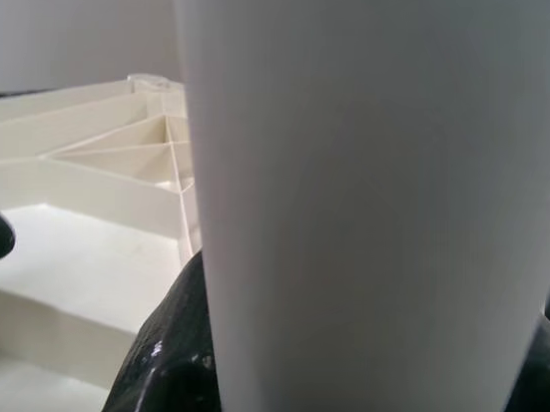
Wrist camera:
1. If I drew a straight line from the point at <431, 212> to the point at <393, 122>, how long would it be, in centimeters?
1.3 cm.
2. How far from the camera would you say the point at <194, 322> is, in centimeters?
6.2 cm.
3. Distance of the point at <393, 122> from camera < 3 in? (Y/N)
Y.
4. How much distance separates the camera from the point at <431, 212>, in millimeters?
49 mm.
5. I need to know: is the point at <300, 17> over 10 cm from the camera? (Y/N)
N.
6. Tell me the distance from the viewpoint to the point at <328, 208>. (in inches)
2.0 in.
